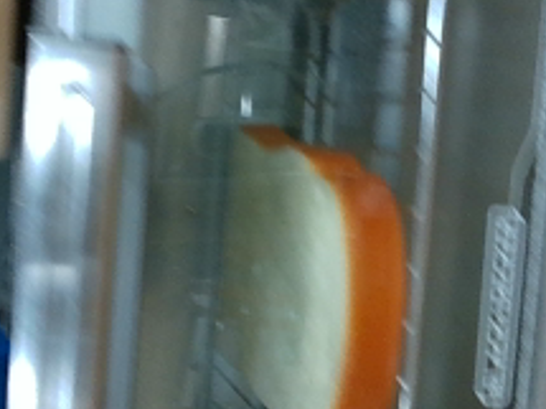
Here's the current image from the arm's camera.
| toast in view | 1. |
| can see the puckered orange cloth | 0. |
